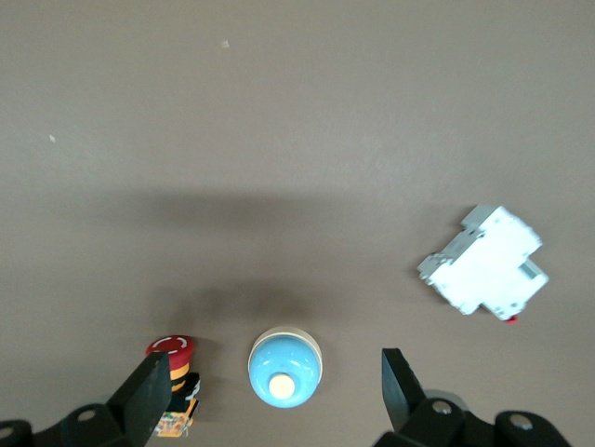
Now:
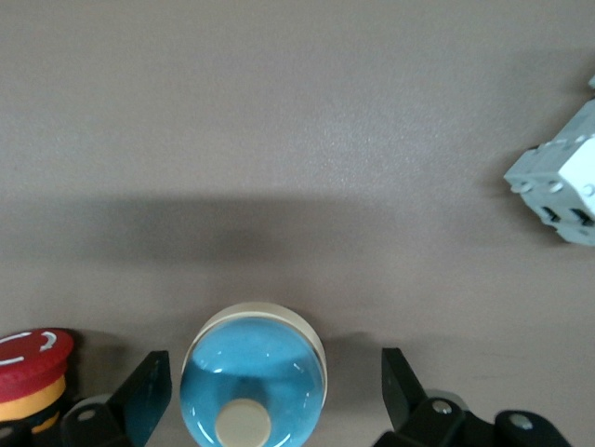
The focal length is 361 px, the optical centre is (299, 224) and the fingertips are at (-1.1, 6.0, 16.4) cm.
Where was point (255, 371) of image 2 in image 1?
[287, 361]
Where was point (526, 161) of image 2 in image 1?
[426, 262]
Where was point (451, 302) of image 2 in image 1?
[388, 330]
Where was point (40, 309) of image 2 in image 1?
[174, 326]
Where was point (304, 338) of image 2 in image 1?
[310, 346]
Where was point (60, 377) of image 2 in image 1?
[189, 361]
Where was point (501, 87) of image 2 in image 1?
[415, 222]
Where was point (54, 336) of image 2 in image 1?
[184, 340]
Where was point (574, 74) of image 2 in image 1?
[452, 216]
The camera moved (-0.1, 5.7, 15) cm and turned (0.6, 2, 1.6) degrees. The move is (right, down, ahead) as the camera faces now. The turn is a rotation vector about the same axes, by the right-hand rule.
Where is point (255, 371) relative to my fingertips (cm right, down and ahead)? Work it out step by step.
In image 1: (287, 361)
Lens distortion: small
With the camera's turn undone = (287, 361) rotated by (-0.6, -2, -1.6) degrees = (278, 366)
Disparity in x = 278 - 255 = 23 px
Pixels from centre = 278 - 299 = -21 px
Depth = (focal length × move right - pixels from centre × move ahead) / disparity = (361 × (-0.1) - (-21) × 15) / 23 = (-36.1 - (-315)) / 23 = 278.9 / 23 = 12.1 cm
Right of the camera = (x - centre x) × depth / focal length = (255 - 299) × 12.1 / 361 = -1.5 cm
Down from the camera = (y - centre y) × depth / focal length = (371 - 224) × 12.1 / 361 = 4.9 cm
From the fingertips = (right, down, depth) - fingertips = (-1.5, 4.9, 12.1) - (-1.1, 6.0, 16.4) = (-0.4, -1.1, -4.3) cm
Between the fingers? maybe
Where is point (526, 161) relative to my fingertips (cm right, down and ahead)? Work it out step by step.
In image 1: (426, 262)
Lens distortion: small
With the camera's turn undone = (426, 262) rotated by (-0.6, -2, -1.6) degrees = (413, 262)
Disparity in x = 413 - 526 = -113 px
Pixels from centre = 413 - 299 = 114 px
Depth = (focal length × move right - pixels from centre × move ahead) / disparity = (361 × (-0.1) - 114 × 15) / (-113) = (-36.1 - 1710) / (-113) = -1746.1 / (-113) = 15.5 cm
Right of the camera ≈ 9.9 cm
Down from the camera ≈ -2.8 cm
From the fingertips = (right, down, depth) - fingertips = (9.9, -2.8, 15.5) - (-1.1, 6.0, 16.4) = (11.0, -8.8, -0.9) cm
Between the fingers? no
